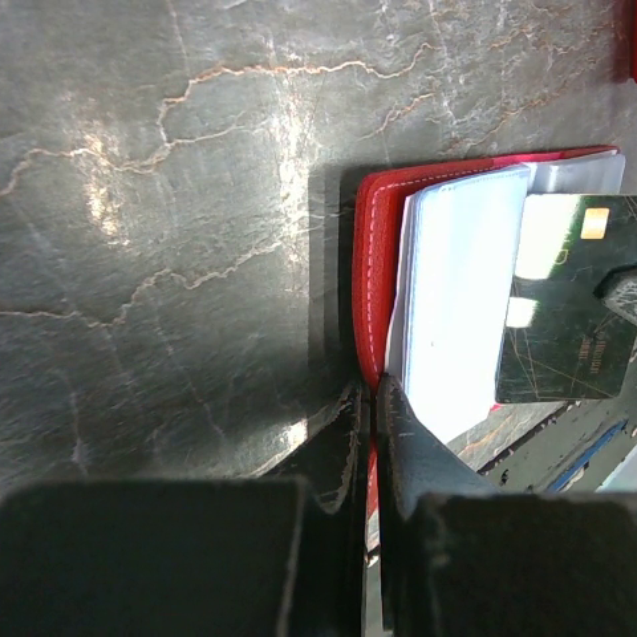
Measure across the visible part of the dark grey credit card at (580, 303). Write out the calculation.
Real size ≈ 8.1 cm
Edge pixels: (564, 400), (600, 195)
Size in pixels = sqrt((600 - 564)^2 + (400 - 195)^2) = 208 px
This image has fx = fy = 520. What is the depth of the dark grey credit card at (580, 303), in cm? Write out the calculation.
Distance = focal length * real size / size in pixels = 520 * 8.1 / 208 = 20.2 cm
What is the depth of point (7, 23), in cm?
7.1
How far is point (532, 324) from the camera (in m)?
0.191
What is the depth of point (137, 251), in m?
0.094
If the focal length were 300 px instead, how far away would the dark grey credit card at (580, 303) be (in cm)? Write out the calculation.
Distance = focal length * real size / size in pixels = 300 * 8.1 / 208 = 11.7 cm
